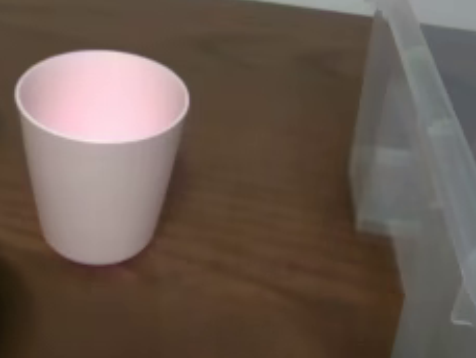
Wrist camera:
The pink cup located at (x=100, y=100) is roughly 7 centimetres across.
